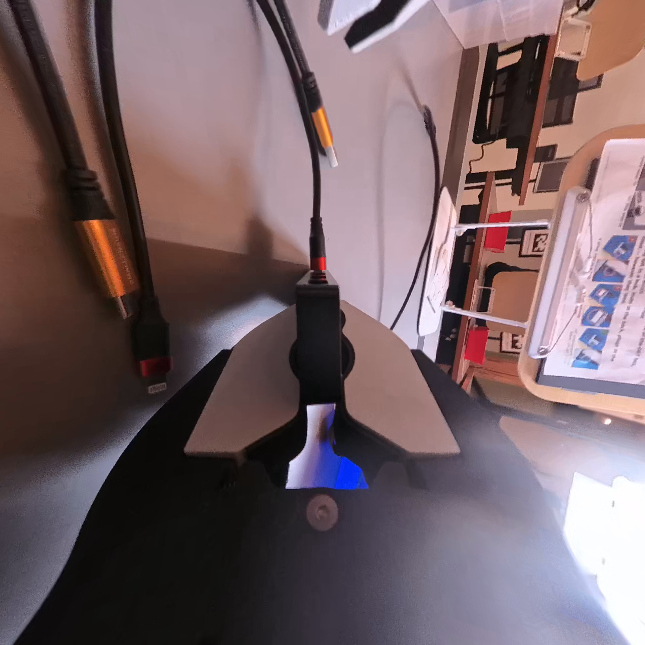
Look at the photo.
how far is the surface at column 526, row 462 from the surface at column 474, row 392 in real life 260.4 cm.
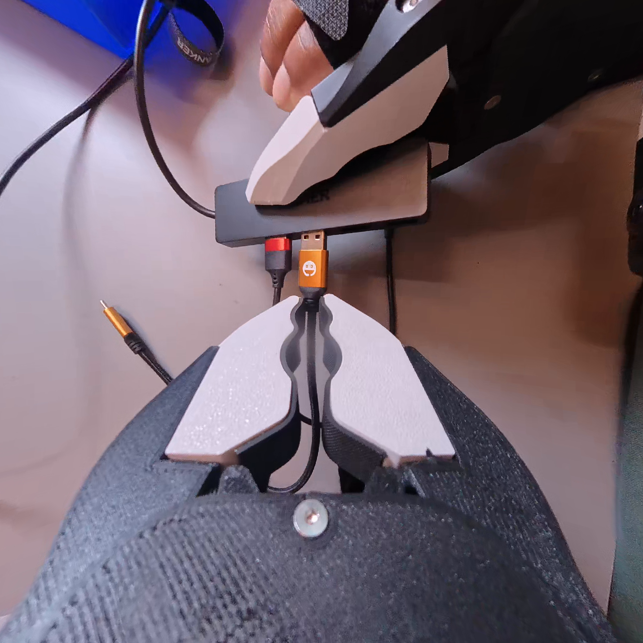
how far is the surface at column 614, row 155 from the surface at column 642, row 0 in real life 14.0 cm.
